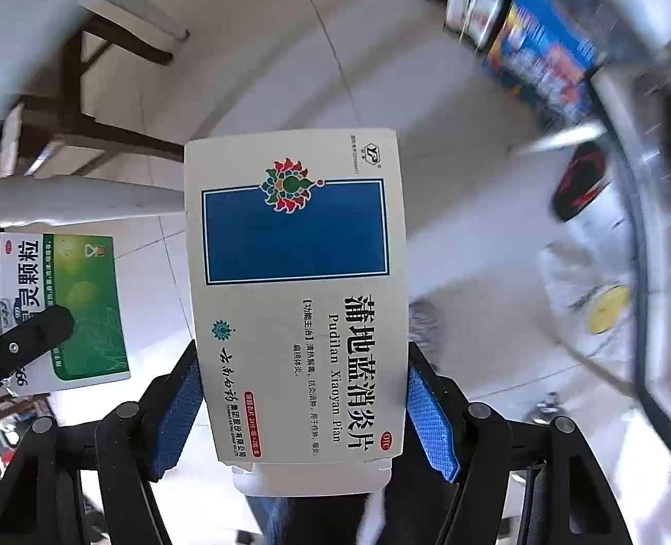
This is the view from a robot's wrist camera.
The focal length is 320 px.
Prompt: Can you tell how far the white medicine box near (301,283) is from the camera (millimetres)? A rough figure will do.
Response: ~105 millimeters

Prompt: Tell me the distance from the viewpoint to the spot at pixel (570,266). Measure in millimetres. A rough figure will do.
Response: ~610 millimeters

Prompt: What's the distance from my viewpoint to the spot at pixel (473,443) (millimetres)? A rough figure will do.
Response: ~70 millimeters

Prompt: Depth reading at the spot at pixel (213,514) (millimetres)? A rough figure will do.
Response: ~968 millimeters

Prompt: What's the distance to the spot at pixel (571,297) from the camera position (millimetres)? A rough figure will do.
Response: ~571 millimeters

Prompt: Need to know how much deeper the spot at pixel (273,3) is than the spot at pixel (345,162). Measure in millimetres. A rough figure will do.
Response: ~549 millimeters

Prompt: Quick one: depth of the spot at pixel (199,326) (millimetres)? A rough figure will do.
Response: ~103 millimeters

